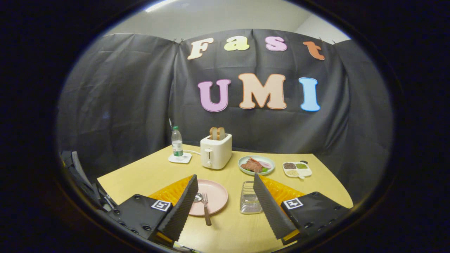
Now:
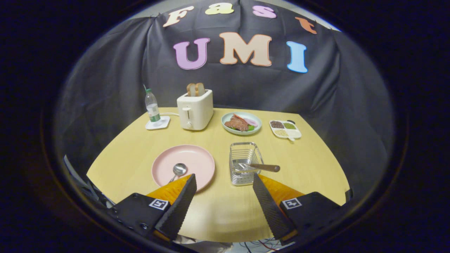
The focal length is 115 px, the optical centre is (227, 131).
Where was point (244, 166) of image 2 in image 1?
[254, 199]
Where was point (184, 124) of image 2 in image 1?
[205, 163]
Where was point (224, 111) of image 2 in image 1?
[241, 155]
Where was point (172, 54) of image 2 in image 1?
[197, 93]
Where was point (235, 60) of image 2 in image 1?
[253, 105]
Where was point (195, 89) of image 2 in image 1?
[217, 133]
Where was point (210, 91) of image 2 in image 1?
[230, 135]
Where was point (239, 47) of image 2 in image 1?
[256, 91]
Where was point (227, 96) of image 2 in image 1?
[245, 140]
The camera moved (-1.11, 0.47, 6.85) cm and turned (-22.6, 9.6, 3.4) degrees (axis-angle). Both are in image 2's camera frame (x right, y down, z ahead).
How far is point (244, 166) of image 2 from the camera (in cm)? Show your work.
Match in image 1: (254, 199)
Lens distortion: too large to triangulate
Depth ≈ 35.1 cm
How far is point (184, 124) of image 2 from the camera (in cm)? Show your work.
Match in image 1: (205, 163)
Lens distortion: too large to triangulate
Depth ≈ 51.2 cm
